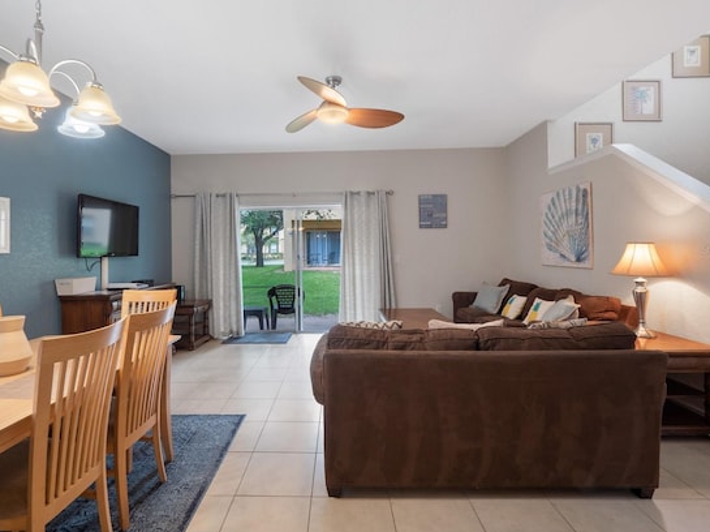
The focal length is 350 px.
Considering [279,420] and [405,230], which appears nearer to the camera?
[279,420]

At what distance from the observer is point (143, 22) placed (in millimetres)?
2157

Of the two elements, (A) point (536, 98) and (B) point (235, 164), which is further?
(B) point (235, 164)

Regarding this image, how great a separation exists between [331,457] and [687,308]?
2844mm

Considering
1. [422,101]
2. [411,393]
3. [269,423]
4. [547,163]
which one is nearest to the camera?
[411,393]

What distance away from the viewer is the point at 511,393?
1910 mm

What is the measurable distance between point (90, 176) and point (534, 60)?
432 centimetres

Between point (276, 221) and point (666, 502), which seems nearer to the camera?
point (666, 502)

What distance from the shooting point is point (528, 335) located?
2.02 m

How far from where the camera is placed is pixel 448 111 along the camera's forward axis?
3.90 meters

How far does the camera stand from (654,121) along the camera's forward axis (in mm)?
4356

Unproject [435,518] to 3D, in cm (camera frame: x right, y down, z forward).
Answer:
(39, 123, 184)

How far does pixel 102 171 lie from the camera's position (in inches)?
146

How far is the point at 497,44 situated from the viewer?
8.55ft

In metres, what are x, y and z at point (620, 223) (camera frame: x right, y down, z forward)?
(2.40, -0.40, 3.38)

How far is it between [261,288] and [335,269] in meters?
1.27

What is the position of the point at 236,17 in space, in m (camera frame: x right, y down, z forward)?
(-0.77, -1.60, 2.16)

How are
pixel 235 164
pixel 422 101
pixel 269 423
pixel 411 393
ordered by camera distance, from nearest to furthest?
pixel 411 393
pixel 269 423
pixel 422 101
pixel 235 164

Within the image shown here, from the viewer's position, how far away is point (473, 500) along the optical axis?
198 cm

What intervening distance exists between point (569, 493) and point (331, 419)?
135 cm

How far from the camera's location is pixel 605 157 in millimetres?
3501

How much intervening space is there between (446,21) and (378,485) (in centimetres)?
282

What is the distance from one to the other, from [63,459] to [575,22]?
11.9 feet
